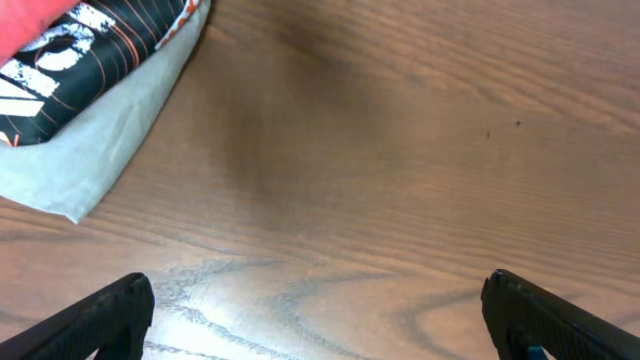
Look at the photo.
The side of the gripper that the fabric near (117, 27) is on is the left.
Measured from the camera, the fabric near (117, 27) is two hundred forty millimetres away.
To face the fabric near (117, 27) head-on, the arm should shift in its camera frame up.
